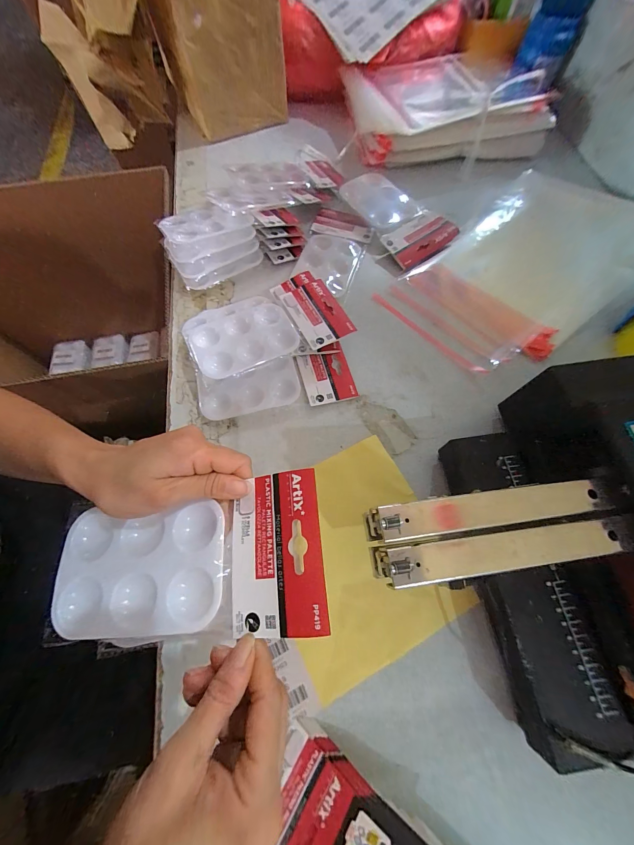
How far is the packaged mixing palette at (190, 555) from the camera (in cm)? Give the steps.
Edges: (54, 582), (323, 556)
Real span ~ 18.8 cm
Span in the image = sqrt((323 - 54)**2 + (582 - 556)**2) = 270 px
Focal length ~ 290 px
Distance from the camera = focal length * real span / span in the image = 290 * 18.8 / 270 = 20.2 cm
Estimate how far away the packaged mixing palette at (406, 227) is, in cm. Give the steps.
Edges: (366, 173), (435, 256)
Real span ~ 17.9 cm
Span in the image = sqrt((435 - 366)**2 + (256 - 173)**2) = 108 px
Distance from the camera = focal length * real span / span in the image = 290 * 17.9 / 108 = 48.1 cm
